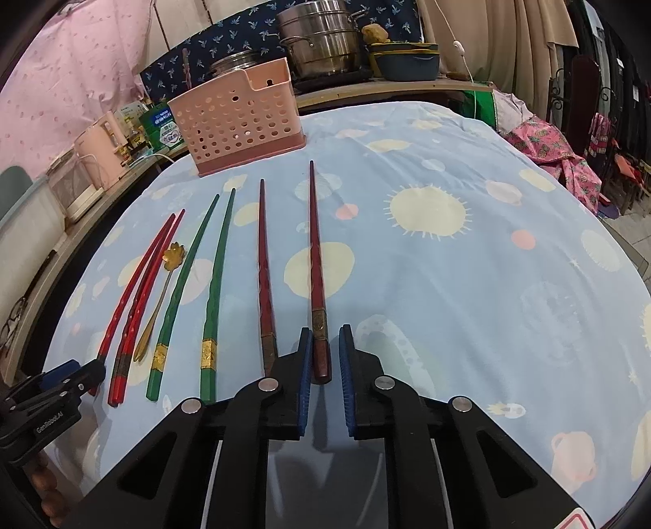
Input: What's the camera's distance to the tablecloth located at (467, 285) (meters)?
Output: 0.13
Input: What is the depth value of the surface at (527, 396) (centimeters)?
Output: 8
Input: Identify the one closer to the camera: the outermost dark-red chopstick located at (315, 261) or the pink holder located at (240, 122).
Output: outermost dark-red chopstick
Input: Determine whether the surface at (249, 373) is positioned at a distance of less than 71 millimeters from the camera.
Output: no
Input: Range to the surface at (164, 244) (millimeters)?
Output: 237
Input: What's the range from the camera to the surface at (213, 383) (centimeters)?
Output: 12
